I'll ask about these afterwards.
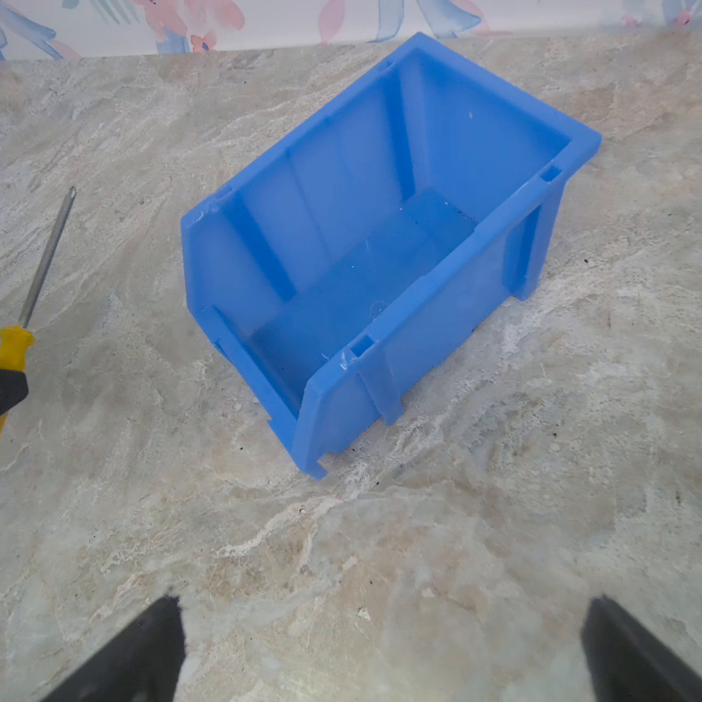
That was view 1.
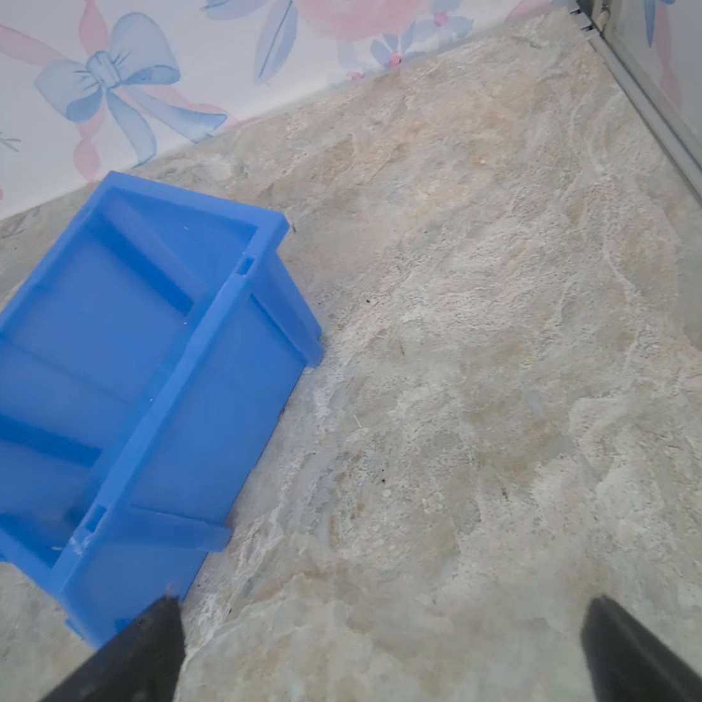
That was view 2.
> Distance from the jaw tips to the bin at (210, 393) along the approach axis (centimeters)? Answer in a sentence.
The gripper's remaining advance to be level with the bin at (210, 393) is 14.8 cm.
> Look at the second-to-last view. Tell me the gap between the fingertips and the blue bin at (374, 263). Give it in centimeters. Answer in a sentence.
The distance from the fingertips to the blue bin at (374, 263) is 30.4 cm.
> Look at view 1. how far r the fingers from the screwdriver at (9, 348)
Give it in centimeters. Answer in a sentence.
From the fingertips, the distance to the screwdriver at (9, 348) comes to 28.9 cm.
